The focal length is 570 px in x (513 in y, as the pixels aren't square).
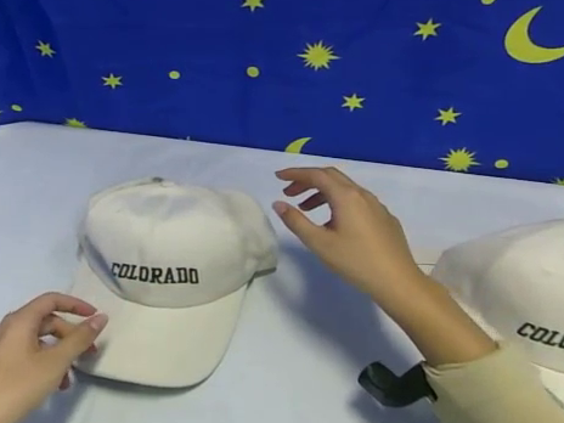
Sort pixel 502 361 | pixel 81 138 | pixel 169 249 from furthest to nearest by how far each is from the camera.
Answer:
pixel 81 138 → pixel 169 249 → pixel 502 361

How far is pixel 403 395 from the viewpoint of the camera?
18.67 inches

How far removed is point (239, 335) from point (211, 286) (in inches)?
2.44

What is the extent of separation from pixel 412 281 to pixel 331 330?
0.493 feet

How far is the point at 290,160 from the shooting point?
2.436 feet

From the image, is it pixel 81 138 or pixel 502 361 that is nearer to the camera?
pixel 502 361

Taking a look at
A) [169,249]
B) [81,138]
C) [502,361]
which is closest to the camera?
[502,361]

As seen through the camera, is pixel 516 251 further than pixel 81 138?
No

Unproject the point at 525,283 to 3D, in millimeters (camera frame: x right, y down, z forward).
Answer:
(206, 67, 530)

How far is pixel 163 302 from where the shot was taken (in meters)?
0.542

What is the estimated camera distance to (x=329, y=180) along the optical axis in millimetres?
508

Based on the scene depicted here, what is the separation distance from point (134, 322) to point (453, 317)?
0.274m

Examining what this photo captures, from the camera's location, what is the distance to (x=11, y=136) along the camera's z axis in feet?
2.442

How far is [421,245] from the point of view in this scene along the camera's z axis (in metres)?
0.640

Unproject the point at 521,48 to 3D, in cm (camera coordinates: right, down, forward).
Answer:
(24.5, -18.9, 61.6)

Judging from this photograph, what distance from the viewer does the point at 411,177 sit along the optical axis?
724mm

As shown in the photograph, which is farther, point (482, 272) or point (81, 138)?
point (81, 138)

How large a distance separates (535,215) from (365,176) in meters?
0.195

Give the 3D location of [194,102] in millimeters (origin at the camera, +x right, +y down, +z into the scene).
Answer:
(-112, -154, 714)

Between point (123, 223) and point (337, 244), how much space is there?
198mm

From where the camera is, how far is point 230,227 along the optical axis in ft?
1.809

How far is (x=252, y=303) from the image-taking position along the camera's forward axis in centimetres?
59.8

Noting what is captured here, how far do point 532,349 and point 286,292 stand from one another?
0.225 meters
